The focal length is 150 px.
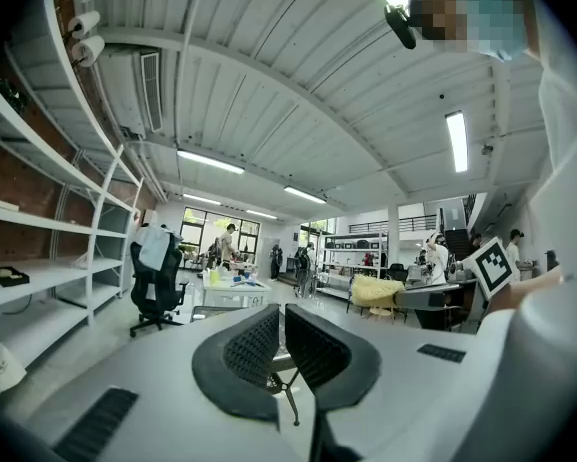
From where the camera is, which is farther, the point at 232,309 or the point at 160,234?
the point at 160,234

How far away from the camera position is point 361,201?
4189 mm

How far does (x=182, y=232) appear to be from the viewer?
15.820 feet

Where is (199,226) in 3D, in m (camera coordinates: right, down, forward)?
(-3.339, -0.167, 5.122)

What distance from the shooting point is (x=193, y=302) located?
2367 millimetres

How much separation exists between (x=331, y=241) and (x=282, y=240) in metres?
1.849

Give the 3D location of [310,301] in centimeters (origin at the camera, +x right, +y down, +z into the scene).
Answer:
(56.8, 179.0, 360.9)

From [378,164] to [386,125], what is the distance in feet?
2.241

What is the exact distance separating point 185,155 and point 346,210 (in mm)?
4464

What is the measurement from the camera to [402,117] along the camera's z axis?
1417 mm

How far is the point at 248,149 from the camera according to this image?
254.1 cm

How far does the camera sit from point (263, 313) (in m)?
0.090

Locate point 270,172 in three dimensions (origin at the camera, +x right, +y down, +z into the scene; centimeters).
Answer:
(-39.9, -132.6, 324.9)

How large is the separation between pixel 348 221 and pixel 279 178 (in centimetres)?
367.8

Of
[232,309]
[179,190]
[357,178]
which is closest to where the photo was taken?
[232,309]

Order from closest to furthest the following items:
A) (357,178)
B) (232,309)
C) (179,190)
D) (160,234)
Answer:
(232,309) → (160,234) → (357,178) → (179,190)

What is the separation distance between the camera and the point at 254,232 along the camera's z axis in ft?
18.166

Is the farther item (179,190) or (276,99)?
(179,190)

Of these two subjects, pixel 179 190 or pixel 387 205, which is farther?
pixel 179 190

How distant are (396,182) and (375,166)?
59.6 centimetres

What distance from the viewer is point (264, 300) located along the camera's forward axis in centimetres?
129.9

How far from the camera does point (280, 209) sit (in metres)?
5.334

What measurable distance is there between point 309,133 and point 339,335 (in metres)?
2.535
